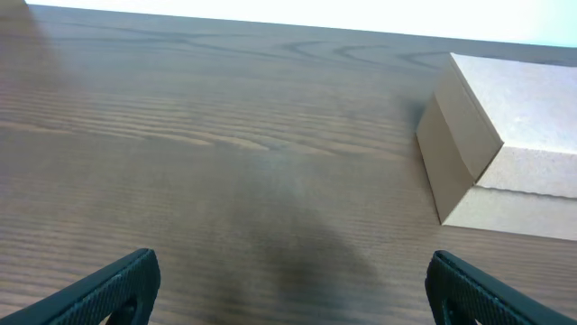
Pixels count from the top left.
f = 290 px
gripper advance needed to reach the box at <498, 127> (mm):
122
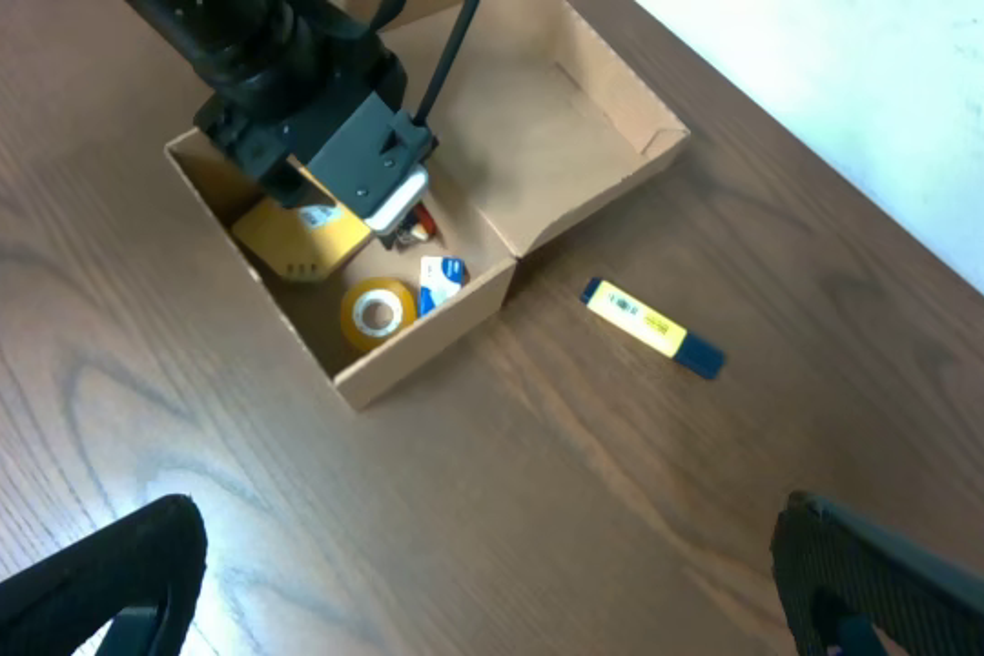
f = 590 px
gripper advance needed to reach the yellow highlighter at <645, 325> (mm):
335
